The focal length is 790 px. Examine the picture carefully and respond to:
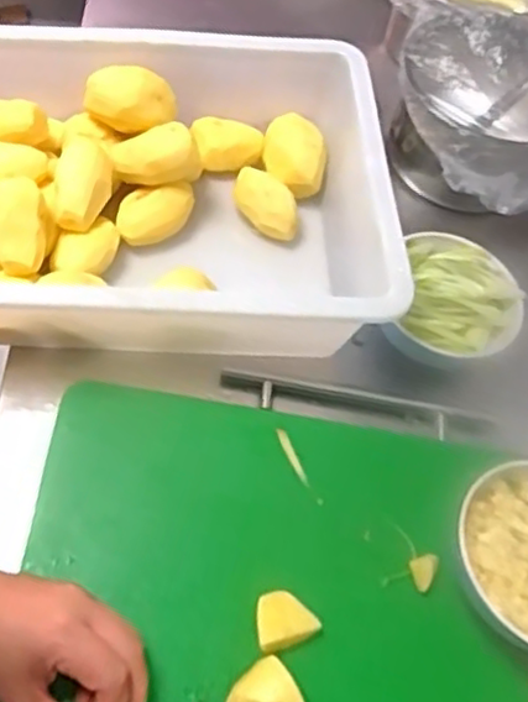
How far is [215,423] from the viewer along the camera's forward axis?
586 millimetres

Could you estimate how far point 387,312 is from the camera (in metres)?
0.537

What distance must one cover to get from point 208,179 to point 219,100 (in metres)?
0.072

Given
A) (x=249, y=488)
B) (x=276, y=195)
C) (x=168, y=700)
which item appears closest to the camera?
(x=168, y=700)

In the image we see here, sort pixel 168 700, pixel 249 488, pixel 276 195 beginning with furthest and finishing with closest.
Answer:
pixel 276 195, pixel 249 488, pixel 168 700

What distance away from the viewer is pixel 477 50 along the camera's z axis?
0.666 metres

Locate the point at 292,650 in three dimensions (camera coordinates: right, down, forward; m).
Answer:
(0.013, 0.173, 0.523)

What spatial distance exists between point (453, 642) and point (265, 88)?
43.5 centimetres

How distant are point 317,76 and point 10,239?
0.301 metres

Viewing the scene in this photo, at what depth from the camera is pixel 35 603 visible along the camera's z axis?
458 mm

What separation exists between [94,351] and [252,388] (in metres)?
0.125

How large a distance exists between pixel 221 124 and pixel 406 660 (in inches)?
17.09

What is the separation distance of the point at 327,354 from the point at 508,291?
0.147m

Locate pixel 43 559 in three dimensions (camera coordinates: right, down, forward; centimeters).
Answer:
(-14.2, 13.0, 52.7)

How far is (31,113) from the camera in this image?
0.615 metres

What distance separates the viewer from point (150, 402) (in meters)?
0.586

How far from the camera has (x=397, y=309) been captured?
0.540 metres

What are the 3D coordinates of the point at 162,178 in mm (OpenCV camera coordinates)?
(-81, -139, 626)

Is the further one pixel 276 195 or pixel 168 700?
pixel 276 195

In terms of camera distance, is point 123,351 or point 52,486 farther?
point 123,351

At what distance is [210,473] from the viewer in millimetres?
572

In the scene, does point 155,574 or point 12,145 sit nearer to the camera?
point 155,574

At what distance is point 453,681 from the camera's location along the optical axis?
535mm
